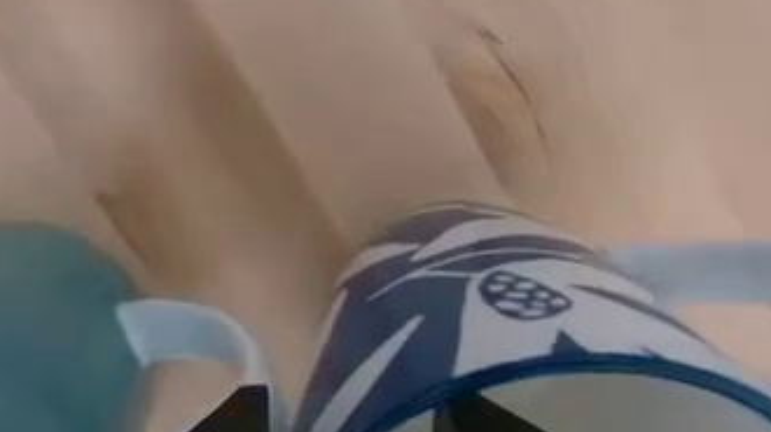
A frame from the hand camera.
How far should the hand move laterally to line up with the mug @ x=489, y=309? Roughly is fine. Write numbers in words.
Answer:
Eighteen millimetres right
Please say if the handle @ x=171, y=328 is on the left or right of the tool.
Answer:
Left
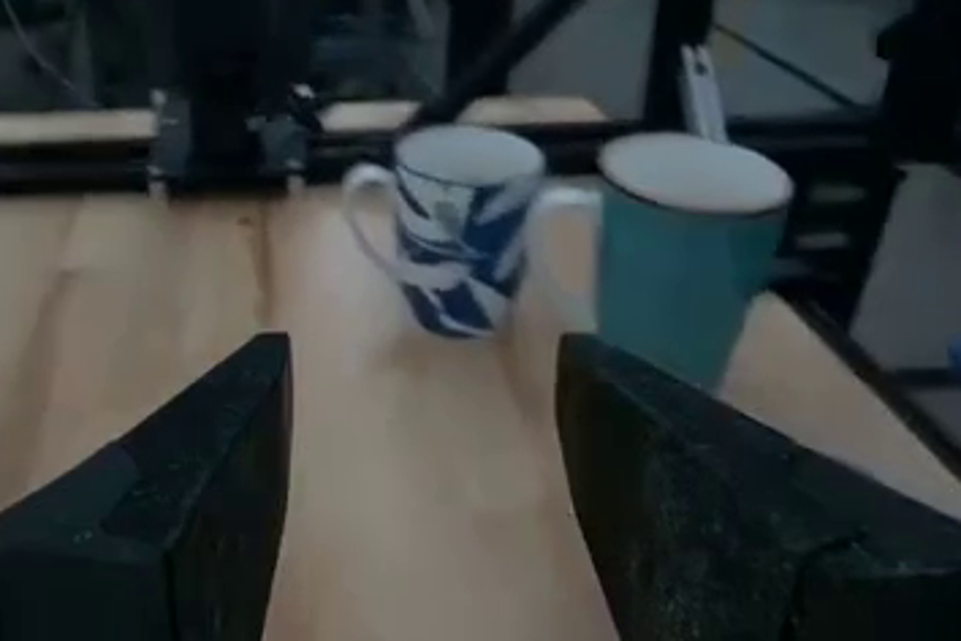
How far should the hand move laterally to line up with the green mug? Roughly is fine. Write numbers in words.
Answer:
One hundred forty-six millimetres right
